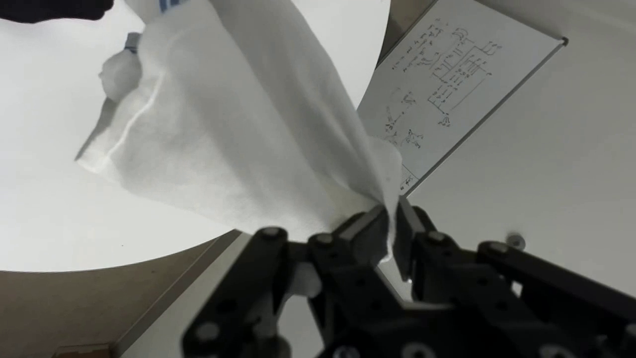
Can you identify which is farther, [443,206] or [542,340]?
[443,206]

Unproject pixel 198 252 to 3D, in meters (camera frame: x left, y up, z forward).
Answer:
(0.672, -0.399, 2.008)

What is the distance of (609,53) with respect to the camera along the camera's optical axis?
47.79 inches

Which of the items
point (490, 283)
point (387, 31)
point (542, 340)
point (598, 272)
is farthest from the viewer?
point (387, 31)

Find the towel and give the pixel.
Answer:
[238,114]

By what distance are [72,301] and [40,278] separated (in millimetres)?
239

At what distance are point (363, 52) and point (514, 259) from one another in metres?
0.679

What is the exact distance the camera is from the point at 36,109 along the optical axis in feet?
1.674

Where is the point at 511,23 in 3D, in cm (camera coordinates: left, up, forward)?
(-75.4, 61.9, 144.1)

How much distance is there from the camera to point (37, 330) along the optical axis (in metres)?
1.844

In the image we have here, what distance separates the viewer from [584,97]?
121.6 centimetres

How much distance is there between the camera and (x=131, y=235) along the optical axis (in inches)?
29.49

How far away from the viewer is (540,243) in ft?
3.804

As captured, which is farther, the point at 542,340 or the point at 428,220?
the point at 428,220

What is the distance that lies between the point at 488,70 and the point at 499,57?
62 mm

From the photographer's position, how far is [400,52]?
171.8 centimetres

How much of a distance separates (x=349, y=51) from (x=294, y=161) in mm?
608

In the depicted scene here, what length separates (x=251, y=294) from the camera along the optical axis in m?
0.097
